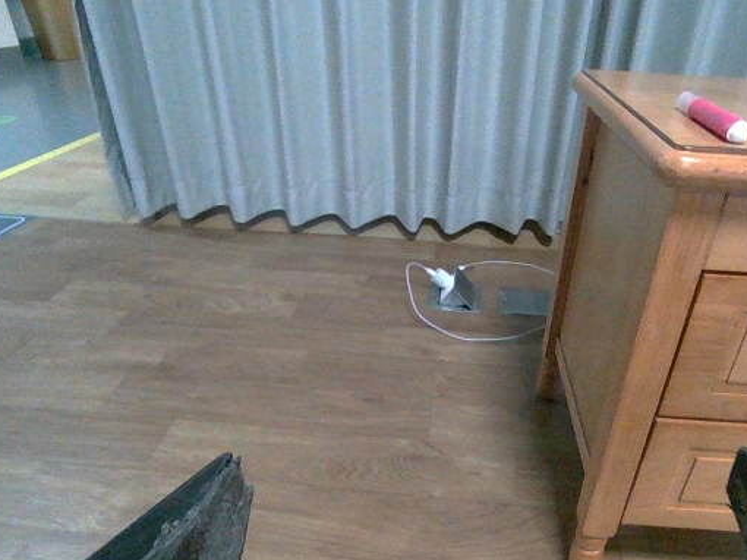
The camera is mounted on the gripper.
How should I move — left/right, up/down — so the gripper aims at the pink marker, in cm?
Right: 21.2 cm, then up: 0.4 cm.
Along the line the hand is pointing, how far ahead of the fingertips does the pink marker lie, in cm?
Around 38.0 cm.
